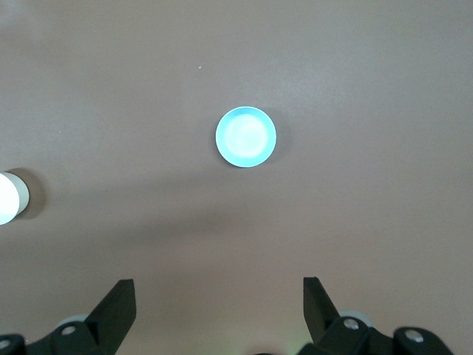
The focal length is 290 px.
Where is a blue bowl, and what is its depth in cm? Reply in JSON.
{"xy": [247, 137], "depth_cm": 60.9}
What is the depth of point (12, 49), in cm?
59.3
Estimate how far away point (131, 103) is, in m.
0.60
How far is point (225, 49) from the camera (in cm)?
57.6
